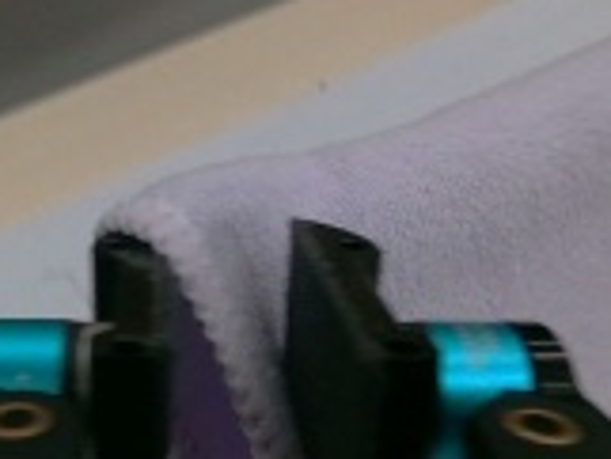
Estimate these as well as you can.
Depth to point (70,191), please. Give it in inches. Approximately 12.6 inches
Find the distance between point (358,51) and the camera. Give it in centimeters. Approximately 40.1 centimeters
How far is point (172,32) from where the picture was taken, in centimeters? Approximately 142.3 centimeters
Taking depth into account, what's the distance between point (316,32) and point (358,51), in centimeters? Approximately 2.6 centimeters
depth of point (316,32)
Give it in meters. Approximately 0.413 meters
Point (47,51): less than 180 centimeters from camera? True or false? True
